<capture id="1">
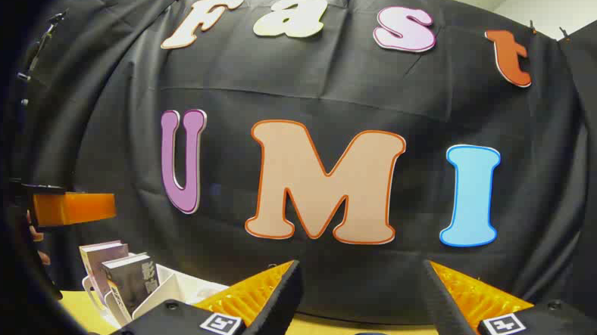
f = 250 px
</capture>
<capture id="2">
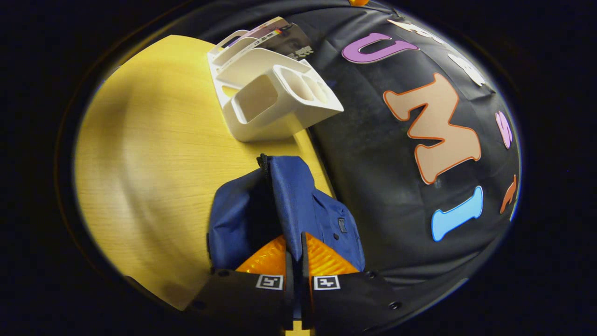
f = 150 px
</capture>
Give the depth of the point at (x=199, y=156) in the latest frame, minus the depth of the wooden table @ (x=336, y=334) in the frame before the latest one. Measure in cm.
-33.9 cm
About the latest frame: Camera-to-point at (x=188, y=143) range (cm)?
Approx. 17.0 cm
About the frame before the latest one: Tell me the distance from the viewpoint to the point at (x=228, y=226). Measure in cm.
Approx. 61.2 cm
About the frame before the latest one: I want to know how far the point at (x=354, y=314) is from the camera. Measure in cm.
Approx. 55.3 cm
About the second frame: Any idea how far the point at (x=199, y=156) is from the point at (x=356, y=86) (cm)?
Approx. 54.5 cm
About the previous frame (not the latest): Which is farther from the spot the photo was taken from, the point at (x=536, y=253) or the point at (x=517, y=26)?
The point at (x=517, y=26)
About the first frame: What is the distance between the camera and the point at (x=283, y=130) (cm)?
Approx. 57.1 cm
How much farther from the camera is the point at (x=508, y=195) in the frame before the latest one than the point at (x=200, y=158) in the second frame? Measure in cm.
27.4 cm
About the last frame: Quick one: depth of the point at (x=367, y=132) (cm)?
Approx. 45.9 cm
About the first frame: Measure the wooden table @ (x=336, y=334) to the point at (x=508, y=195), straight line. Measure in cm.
Approx. 65.2 cm
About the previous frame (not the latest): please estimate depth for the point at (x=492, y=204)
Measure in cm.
Approx. 46.9 cm
